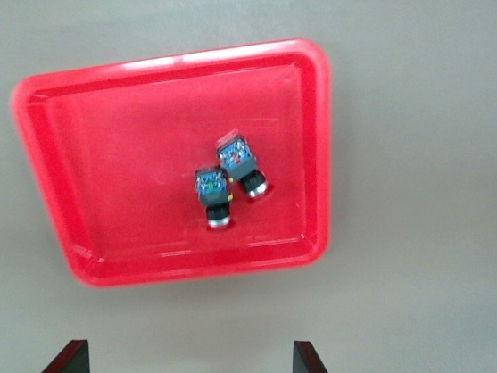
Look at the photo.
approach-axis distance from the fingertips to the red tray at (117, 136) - 25.2 centimetres
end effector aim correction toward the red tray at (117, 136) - 10.3 centimetres to the left, 13.7 centimetres up
